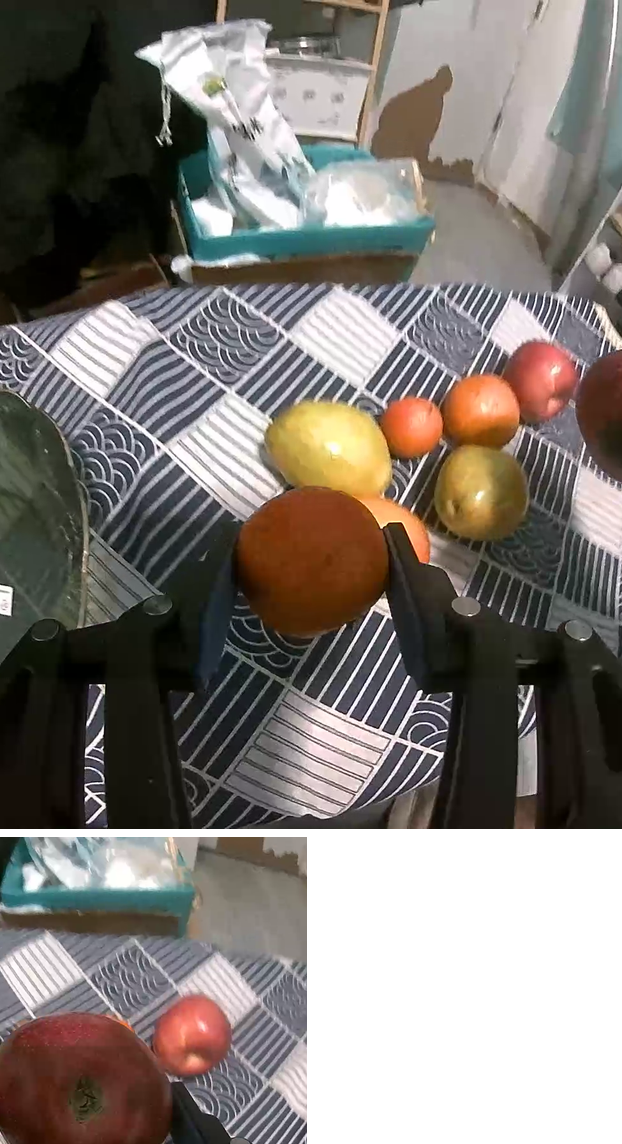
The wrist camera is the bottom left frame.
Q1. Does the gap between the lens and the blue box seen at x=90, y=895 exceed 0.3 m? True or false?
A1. true

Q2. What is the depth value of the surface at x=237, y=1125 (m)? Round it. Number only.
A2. 0.25

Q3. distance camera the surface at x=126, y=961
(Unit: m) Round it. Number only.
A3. 0.33

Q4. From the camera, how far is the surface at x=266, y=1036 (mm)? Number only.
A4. 310

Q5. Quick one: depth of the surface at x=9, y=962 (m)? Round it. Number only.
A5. 0.30

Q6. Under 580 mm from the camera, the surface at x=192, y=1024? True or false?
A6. true

